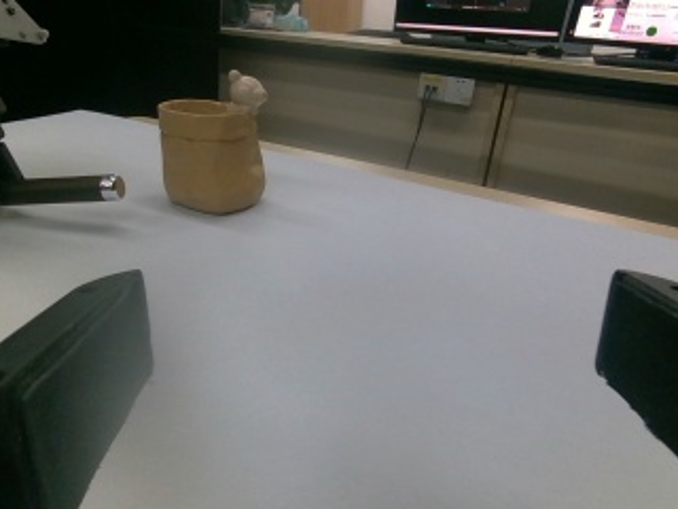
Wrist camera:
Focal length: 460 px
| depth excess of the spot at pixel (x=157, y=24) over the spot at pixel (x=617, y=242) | 3.1 ft |
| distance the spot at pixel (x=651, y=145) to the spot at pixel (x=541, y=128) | 1.0 ft |
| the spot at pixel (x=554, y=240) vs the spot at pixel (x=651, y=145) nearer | the spot at pixel (x=554, y=240) |
